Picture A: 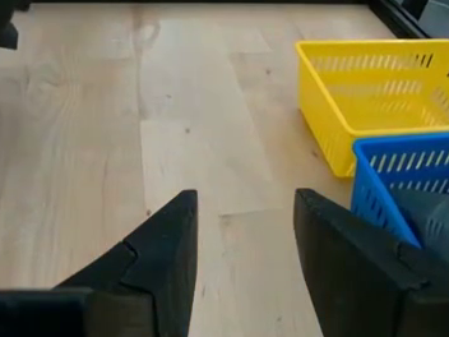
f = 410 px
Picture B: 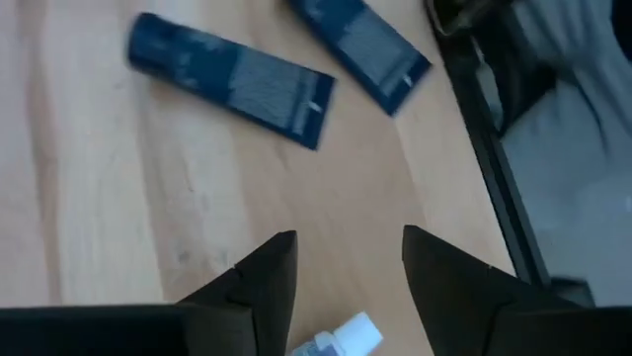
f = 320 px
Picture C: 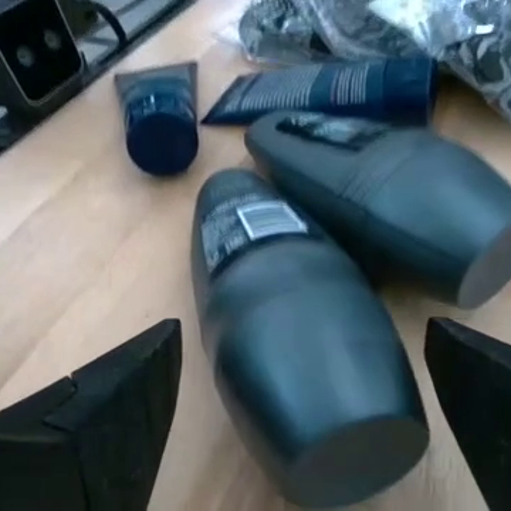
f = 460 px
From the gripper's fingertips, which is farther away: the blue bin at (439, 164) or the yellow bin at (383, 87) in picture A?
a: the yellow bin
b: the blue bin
a
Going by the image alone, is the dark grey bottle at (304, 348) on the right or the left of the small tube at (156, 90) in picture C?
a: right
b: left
a
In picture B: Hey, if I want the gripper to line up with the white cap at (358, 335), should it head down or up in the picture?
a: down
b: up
a
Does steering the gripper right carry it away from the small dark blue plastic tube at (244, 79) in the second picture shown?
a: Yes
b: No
a
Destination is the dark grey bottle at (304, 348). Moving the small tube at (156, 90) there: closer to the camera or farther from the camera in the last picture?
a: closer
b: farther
a
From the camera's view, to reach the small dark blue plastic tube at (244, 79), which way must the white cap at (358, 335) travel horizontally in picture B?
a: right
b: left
b
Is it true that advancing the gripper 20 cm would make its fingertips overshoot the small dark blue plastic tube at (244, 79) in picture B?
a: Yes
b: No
a
